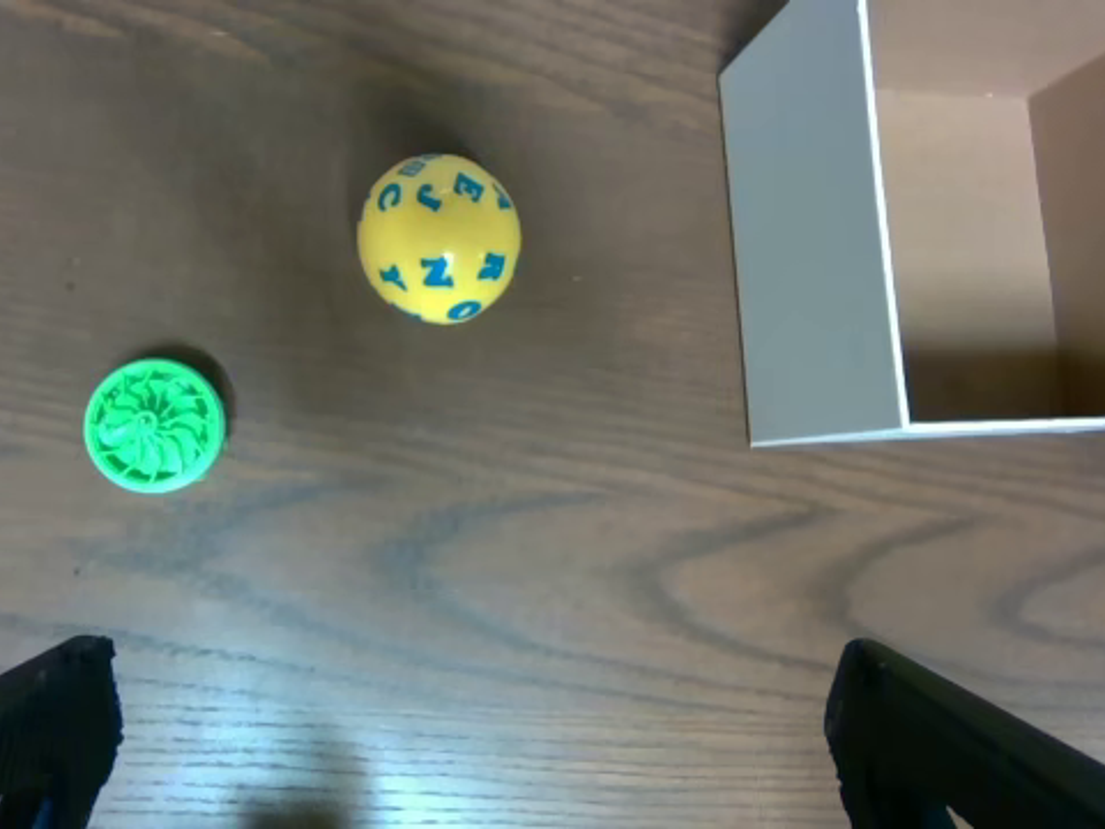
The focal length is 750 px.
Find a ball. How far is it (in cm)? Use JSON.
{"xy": [440, 217], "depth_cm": 27.2}
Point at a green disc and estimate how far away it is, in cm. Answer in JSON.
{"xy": [153, 413], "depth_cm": 28.6}
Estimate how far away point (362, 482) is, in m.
0.322
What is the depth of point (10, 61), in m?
0.312
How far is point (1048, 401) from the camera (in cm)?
38.0
